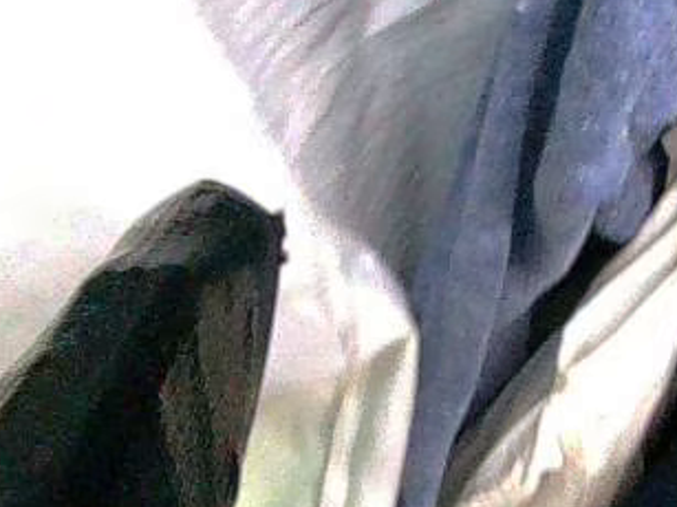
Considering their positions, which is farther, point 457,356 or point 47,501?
point 457,356

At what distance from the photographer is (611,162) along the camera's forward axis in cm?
16.9

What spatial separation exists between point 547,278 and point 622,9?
0.251 ft

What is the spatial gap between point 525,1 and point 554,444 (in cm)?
13.3

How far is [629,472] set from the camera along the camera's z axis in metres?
0.253

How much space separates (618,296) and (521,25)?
0.078 metres

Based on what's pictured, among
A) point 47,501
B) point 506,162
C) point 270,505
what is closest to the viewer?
point 47,501

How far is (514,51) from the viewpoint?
0.590ft

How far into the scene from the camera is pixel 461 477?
0.942ft

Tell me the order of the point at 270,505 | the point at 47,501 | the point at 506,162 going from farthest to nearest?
the point at 270,505 → the point at 506,162 → the point at 47,501

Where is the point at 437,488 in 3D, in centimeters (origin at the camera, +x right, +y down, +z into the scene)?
(3.2, 7.4, 28.7)

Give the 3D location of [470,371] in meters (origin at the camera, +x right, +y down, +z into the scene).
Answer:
(0.036, 0.032, 0.244)

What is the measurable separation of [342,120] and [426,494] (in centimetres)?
12.2

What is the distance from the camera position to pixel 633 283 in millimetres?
211

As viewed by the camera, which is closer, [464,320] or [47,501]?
[47,501]

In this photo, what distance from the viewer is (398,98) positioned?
0.301m

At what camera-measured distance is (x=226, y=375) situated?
3.52 inches

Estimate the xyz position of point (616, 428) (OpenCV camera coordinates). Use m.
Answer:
(0.077, 0.049, 0.243)

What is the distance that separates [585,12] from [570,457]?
0.139 meters

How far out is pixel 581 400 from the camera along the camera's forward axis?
0.239 m

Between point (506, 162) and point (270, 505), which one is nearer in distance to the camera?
point (506, 162)

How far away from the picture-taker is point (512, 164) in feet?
0.641

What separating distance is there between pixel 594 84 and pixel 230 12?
0.093 meters
